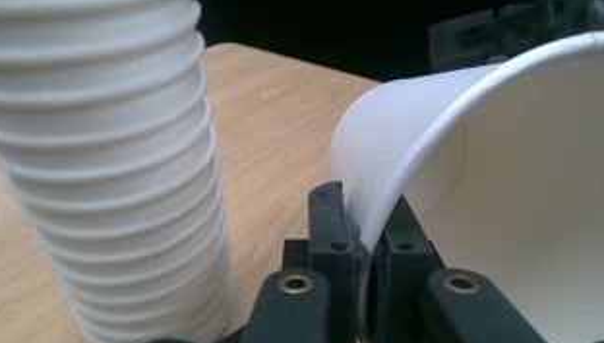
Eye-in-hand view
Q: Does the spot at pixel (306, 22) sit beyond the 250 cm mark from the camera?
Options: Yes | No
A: No
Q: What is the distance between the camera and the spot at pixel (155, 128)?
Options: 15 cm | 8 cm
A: 15 cm
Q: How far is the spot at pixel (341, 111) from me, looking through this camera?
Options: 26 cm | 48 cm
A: 48 cm
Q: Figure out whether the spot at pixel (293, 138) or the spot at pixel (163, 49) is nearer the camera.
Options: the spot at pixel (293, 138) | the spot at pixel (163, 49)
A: the spot at pixel (163, 49)
